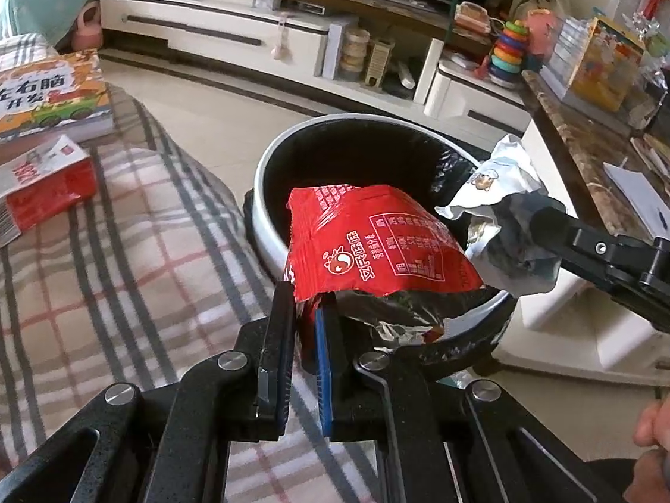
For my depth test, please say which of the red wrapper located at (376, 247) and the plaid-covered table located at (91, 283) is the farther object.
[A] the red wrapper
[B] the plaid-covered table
[B]

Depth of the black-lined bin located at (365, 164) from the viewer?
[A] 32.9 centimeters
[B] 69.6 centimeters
[A]

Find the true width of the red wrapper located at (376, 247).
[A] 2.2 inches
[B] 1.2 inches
[A]

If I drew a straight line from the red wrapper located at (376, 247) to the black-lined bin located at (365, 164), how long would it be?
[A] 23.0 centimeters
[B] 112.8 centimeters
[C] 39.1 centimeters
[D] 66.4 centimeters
[A]

